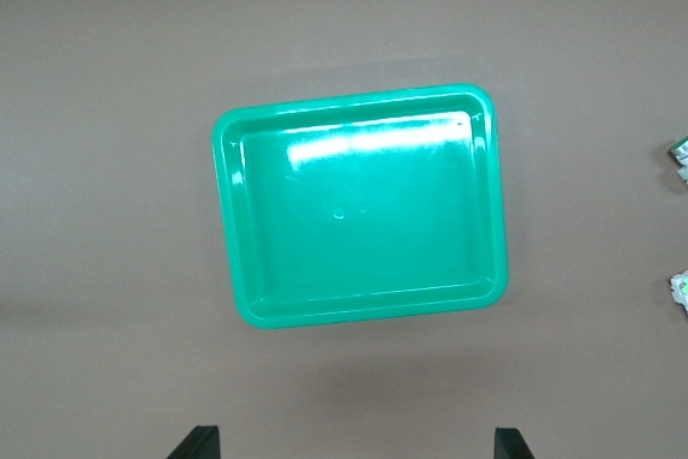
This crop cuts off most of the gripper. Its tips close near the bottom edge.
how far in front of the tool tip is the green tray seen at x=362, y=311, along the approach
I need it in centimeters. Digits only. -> 39.5
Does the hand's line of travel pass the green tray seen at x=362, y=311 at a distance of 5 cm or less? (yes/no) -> yes
